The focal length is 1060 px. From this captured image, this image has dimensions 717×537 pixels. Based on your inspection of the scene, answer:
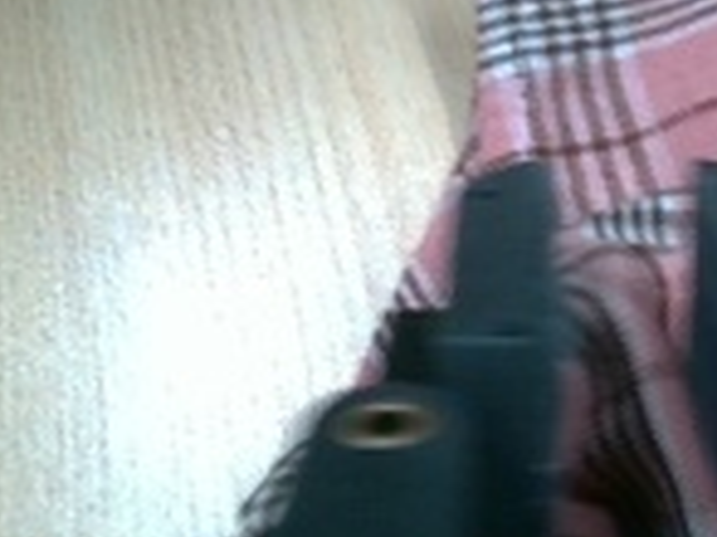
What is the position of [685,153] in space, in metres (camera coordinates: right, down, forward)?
(0.033, -0.011, 0.102)

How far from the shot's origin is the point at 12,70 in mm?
146

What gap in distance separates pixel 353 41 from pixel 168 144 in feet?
0.09

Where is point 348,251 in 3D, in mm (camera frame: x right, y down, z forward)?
(-1, -2, 126)

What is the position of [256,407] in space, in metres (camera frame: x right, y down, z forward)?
(-0.011, 0.015, 0.121)

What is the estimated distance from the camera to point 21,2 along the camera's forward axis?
15.0cm

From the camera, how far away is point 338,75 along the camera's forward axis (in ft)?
0.45

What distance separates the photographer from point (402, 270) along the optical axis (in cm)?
12.2

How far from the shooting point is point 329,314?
0.12m

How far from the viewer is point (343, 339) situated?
0.12m

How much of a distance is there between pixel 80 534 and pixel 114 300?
0.03 metres

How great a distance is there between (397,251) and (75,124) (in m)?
0.05

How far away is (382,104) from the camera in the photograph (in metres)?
0.13

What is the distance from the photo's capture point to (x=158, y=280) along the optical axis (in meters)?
0.13

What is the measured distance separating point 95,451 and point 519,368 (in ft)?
0.21

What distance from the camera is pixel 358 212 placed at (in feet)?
0.42
